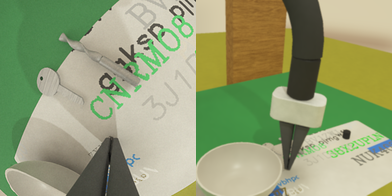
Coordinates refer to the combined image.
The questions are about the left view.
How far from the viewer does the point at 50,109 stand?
0.392 ft

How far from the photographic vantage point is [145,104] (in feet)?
0.313

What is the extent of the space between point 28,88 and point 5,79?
46 mm

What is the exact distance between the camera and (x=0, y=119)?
0.153 m

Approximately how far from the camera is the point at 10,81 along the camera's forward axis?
128 mm

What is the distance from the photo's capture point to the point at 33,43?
4.24 inches

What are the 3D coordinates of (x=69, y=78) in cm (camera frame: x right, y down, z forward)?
(-2.5, -1.7, 10.6)

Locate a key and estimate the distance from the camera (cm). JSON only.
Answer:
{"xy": [55, 85], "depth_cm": 10.8}

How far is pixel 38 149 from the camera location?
143mm

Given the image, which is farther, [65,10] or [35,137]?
[35,137]

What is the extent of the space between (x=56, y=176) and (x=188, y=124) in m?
0.128

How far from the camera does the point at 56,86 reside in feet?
0.353

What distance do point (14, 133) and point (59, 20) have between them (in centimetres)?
15.9

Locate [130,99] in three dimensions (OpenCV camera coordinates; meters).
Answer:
(0.026, 0.001, 0.097)

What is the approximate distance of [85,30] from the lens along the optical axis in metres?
0.093

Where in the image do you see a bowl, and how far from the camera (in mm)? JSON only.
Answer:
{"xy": [42, 174], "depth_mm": 86}

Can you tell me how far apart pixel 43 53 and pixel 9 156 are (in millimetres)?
204
